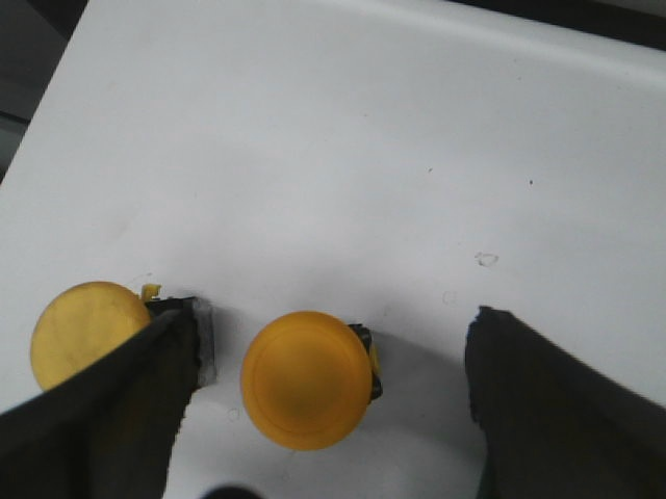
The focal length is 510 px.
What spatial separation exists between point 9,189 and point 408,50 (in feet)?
0.677

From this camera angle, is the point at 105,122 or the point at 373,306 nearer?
the point at 373,306

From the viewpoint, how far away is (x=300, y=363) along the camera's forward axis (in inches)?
5.78

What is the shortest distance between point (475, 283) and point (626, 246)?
0.065 metres

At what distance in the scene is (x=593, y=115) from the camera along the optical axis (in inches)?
9.19

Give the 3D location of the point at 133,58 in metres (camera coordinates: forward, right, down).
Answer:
(0.263, -0.103, -0.086)

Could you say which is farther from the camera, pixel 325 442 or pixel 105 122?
pixel 105 122

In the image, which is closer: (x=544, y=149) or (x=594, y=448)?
(x=594, y=448)

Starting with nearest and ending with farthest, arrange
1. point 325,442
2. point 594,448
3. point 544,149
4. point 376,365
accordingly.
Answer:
point 594,448, point 325,442, point 376,365, point 544,149

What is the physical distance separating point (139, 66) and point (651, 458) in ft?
0.874

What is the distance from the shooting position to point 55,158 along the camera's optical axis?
254 mm

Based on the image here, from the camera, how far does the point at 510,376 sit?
99 mm

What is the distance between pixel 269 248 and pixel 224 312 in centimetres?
3.4

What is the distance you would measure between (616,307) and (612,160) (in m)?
0.065

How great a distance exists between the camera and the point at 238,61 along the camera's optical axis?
257 millimetres

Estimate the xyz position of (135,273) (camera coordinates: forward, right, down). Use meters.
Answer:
(0.236, -0.091, 0.022)

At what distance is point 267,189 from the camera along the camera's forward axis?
0.788 feet

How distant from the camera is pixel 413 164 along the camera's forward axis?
0.236 metres

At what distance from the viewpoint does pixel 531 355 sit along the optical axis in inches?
3.65

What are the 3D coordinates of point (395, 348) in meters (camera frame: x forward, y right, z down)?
(0.218, 0.026, 0.052)

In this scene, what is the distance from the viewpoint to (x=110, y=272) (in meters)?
0.237

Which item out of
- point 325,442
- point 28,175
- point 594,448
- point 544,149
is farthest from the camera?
point 28,175

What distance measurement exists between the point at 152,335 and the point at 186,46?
0.654ft
